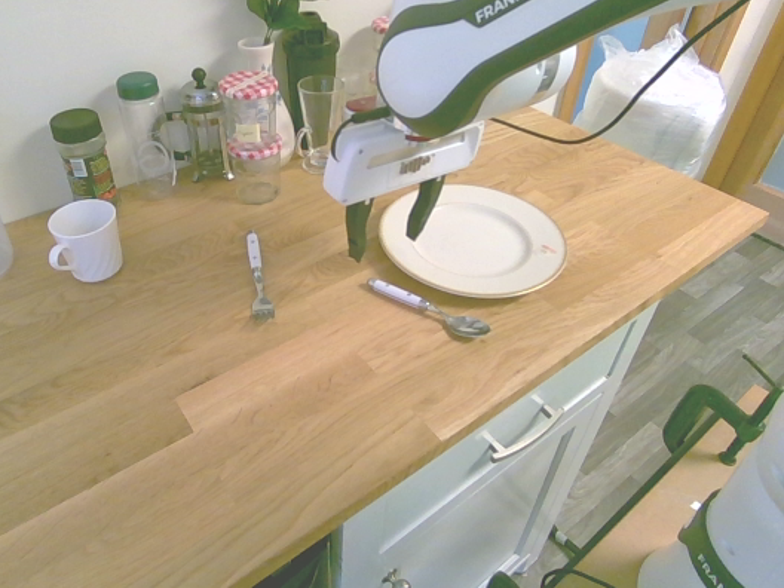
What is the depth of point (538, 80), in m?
0.460
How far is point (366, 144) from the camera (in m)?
0.569
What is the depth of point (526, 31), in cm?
36.5
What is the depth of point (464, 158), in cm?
67.1
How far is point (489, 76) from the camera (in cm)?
39.3
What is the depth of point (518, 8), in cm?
36.3
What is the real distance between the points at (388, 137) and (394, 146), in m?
0.016
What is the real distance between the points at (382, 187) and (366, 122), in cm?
8.0
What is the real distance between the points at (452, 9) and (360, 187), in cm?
23.3
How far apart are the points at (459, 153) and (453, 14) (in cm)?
28.0
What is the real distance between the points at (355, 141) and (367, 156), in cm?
2.4
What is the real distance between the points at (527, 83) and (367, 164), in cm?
18.3
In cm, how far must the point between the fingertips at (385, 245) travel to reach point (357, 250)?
5.1
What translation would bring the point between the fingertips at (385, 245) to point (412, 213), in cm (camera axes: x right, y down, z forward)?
3.4, -4.0, 0.4
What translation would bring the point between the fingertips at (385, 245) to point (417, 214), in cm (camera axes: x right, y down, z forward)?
3.9, -3.8, -0.5
